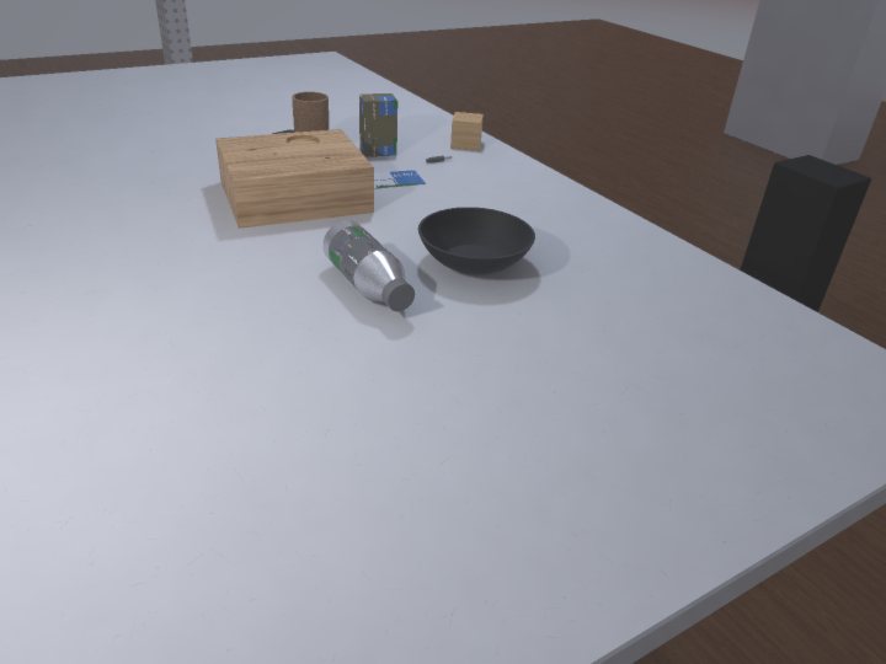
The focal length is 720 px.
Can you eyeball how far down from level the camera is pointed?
Roughly 34 deg
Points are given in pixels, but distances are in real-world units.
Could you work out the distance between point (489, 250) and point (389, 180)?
Roughly 0.244 m
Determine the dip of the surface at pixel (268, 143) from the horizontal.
Roughly 0 deg
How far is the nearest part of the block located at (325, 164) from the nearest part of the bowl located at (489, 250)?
Roughly 0.107 m
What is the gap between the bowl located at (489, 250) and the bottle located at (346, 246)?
Roughly 0.043 m
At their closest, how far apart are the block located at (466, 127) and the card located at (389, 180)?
Roughly 0.115 m
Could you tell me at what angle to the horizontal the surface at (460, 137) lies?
Roughly 90 deg
